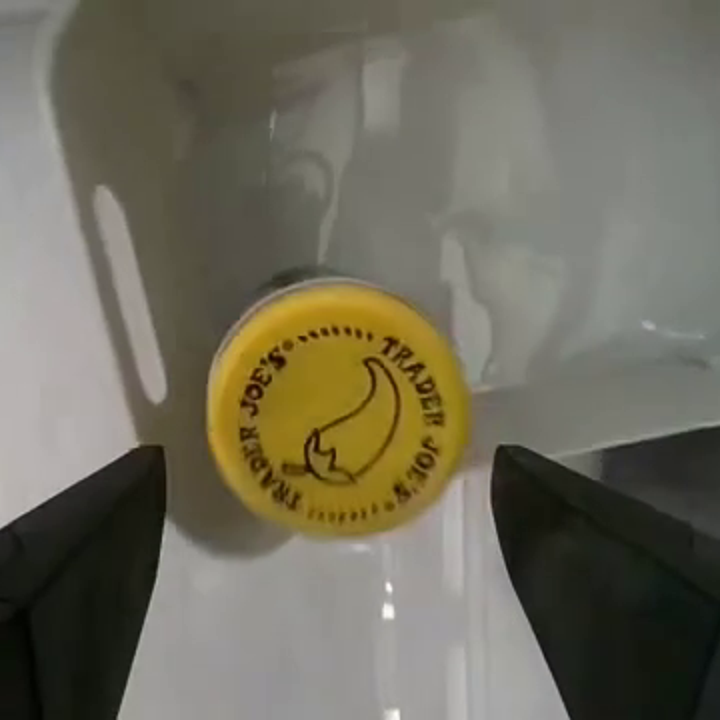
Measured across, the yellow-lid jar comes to 0.05 meters.
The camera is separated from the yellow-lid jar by 0.12 meters.
